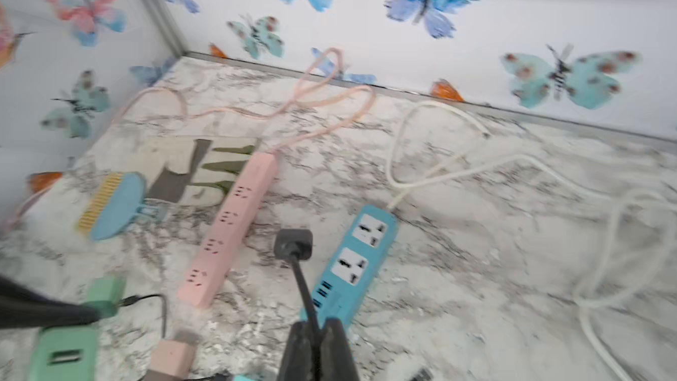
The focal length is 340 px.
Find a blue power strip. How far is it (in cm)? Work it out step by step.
Position in the image: (340, 290)
Endpoints: (332, 257), (373, 279)
Size in the image = √((373 - 332)² + (279 - 257)²) = 47 px
Real size ≈ 5.2 cm
Depth = focal length · real size / size in the image = 340 · 5.2 / 47 = 37.6 cm
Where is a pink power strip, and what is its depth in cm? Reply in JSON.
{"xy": [232, 221], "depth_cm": 48.1}
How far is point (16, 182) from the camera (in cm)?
66.7
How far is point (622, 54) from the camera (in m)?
0.42
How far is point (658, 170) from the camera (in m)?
0.41
